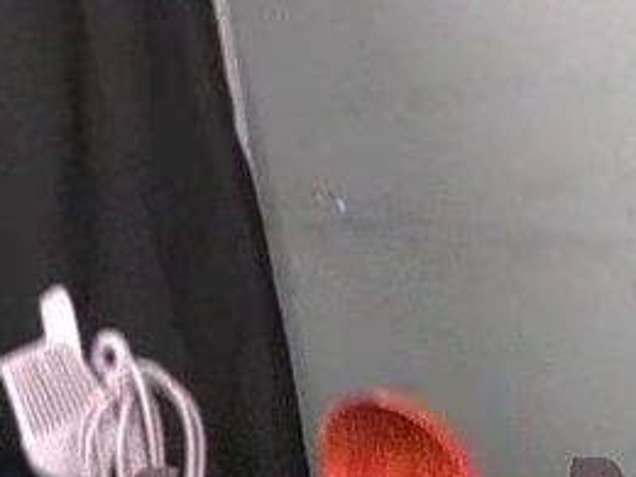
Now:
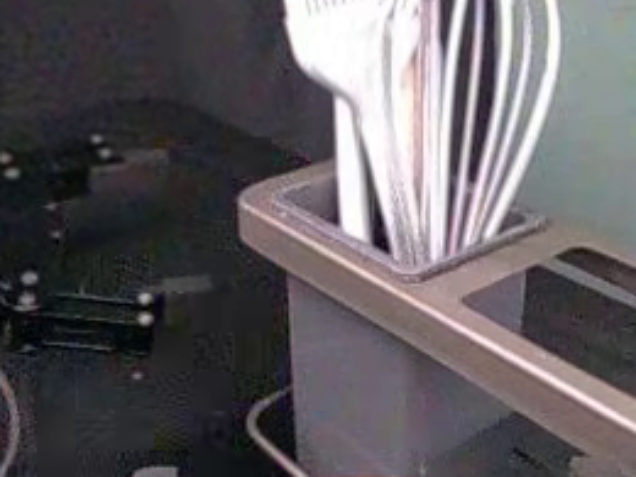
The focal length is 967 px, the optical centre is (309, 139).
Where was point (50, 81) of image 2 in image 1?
out of view
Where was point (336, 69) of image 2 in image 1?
[59, 470]
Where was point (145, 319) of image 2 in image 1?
out of view
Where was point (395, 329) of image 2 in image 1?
out of view
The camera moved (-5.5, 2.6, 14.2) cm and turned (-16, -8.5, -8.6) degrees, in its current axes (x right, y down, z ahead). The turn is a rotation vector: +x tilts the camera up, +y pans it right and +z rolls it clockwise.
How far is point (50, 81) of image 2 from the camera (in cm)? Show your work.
In image 1: out of view, so can't triangulate
Estimated depth: about 83.2 cm
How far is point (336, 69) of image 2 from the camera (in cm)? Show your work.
In image 1: (59, 470)
Lens distortion: small
With the camera's turn undone = (59, 470) rotated by (16, 8.5, 8.6) degrees = (193, 156)
Disparity in x = 193 - 336 = -143 px
Pixels from centre = 193 - 309 = -116 px
Depth = (focal length * move right - pixels from centre * move ahead) / disparity = (967 * (-5.5) - (-116) * 14.2) / (-143) = (-5318.5 - (-1647.2)) / (-143) = -3671.3 / (-143) = 25.7 cm
